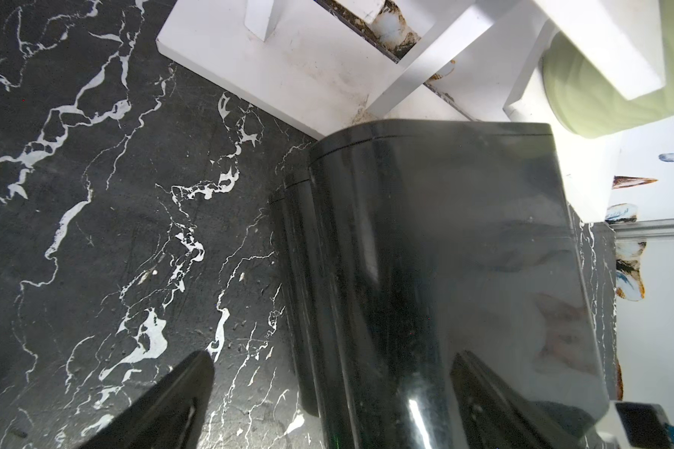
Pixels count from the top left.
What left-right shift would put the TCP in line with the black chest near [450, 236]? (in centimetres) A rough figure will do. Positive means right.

6

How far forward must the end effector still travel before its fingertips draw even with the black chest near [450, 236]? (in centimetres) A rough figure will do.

5

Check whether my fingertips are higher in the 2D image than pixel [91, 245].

no

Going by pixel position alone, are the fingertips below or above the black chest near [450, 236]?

below

